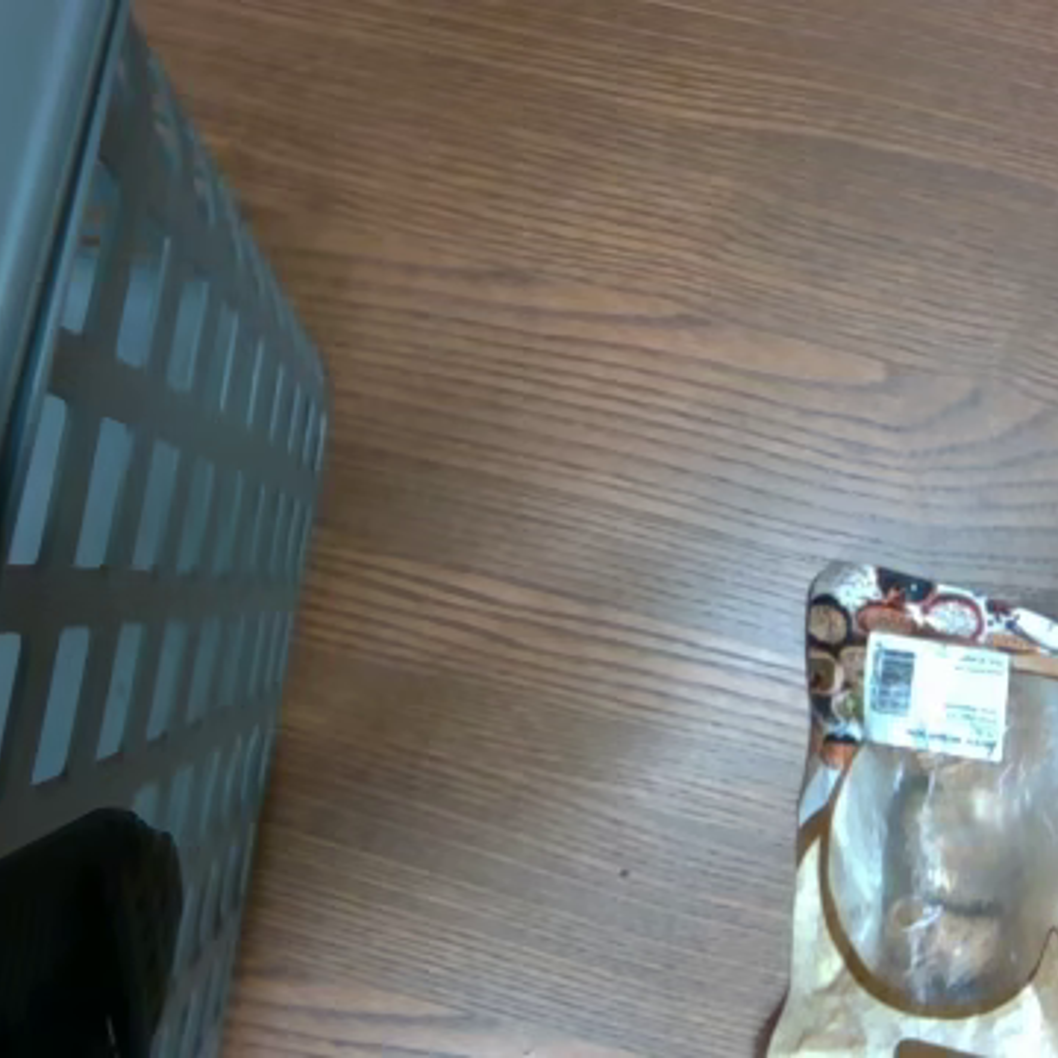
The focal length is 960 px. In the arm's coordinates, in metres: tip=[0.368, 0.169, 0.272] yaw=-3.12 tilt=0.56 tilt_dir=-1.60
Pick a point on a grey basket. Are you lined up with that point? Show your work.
Grey basket: pixel (1, 371)
Where the gripper would land: (596, 690)
Offset right in the picture: about -0.068 m
Offset up in the picture: about 0.052 m
Picture right, in the arm's axes = (cos(yaw), sin(yaw)) = (cos(-3.12), sin(-3.12)) = (-1.000, -0.022)
Picture up, in the arm's axes = (-sin(yaw), cos(yaw)) = (0.022, -1.000)
Move = offset right * picture right + offset up * picture up = -0.068 * (-1.000, -0.022) + 0.052 * (0.022, -1.000) = (0.069, -0.051) m
Goal = tip + move = (0.368, 0.169) + (0.069, -0.051) = (0.437, 0.118) m
Distance to move = sqrt(0.069^2 + (-0.051)^2) = 0.086 m
Lined up (within 0.02 m)? 0.086 >= 0.02, so no
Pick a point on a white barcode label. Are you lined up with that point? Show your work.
White barcode label: pixel (933, 680)
Where the gripper would land: (596, 690)
Offset right in the picture: about 0.119 m
Offset up in the picture: about 0.006 m
Picture right, in the arm's axes = (cos(yaw), sin(yaw)) = (cos(-3.12), sin(-3.12)) = (-1.000, -0.022)
Picture up, in the arm's axes = (-sin(yaw), cos(yaw)) = (0.022, -1.000)
Move = offset right * picture right + offset up * picture up = 0.119 * (-1.000, -0.022) + 0.006 * (0.022, -1.000) = (-0.119, -0.009) m
Goal = tip + move = (0.368, 0.169) + (-0.119, -0.009) = (0.249, 0.160) m
Distance to move = sqrt((-0.119)^2 + (-0.009)^2) = 0.119 m
Lined up (within 0.02 m)? 0.119 >= 0.02, so no
